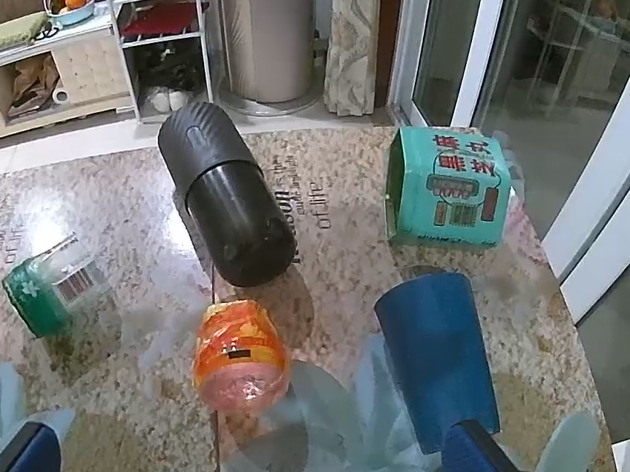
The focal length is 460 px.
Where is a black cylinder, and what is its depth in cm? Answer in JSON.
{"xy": [214, 172], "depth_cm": 35.9}
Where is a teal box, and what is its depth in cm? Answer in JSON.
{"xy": [445, 175], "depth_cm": 31.4}
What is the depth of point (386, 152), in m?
0.464
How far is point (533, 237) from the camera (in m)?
0.396
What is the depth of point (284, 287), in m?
0.380
